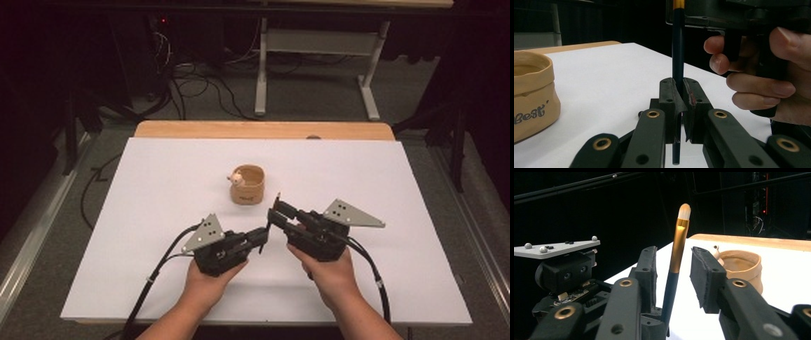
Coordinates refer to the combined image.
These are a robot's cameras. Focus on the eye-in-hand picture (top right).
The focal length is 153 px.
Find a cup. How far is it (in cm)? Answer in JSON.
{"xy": [531, 92], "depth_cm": 15.0}
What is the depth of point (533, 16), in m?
1.318
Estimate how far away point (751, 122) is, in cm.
28.8
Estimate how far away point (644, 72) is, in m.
0.386
